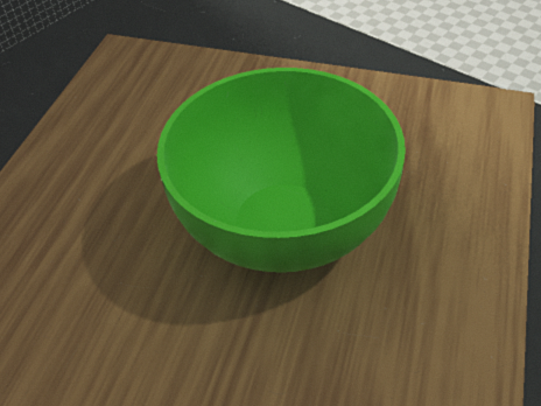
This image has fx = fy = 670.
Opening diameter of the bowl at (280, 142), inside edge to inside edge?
0.159 m
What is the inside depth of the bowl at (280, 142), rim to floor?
0.080 m
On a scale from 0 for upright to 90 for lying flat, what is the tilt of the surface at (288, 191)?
90°
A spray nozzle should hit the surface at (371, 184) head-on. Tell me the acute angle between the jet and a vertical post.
56°
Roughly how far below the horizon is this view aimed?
48°
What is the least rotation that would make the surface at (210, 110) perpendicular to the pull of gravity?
85°
